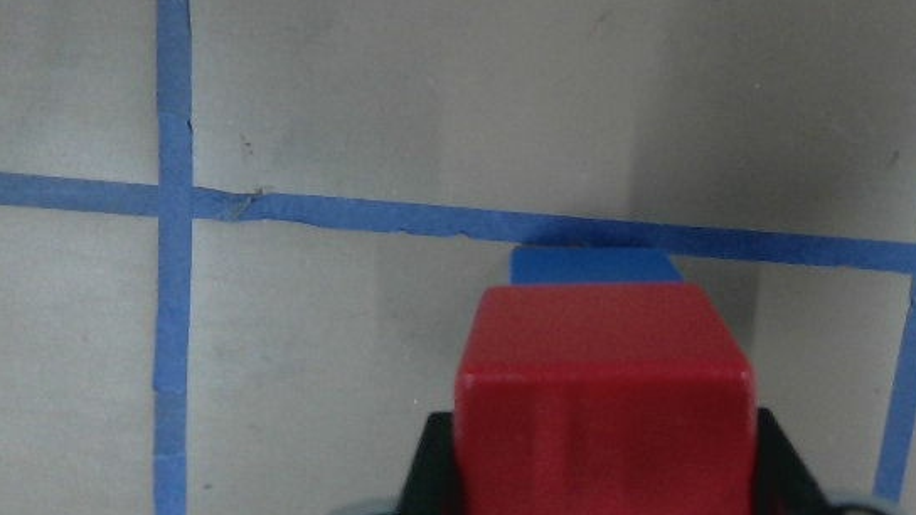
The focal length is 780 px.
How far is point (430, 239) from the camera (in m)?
0.24
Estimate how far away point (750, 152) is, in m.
0.24
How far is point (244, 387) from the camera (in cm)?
24.8
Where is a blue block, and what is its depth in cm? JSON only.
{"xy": [595, 268], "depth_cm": 22.2}
